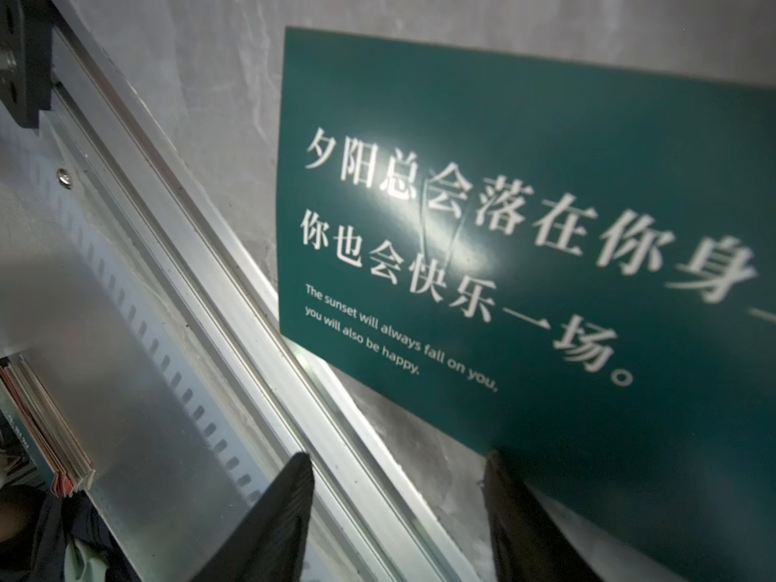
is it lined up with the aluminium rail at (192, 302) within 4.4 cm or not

no

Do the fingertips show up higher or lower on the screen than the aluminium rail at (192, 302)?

lower

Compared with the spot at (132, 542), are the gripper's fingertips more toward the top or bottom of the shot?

top

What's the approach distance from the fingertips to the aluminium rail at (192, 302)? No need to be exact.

7 cm

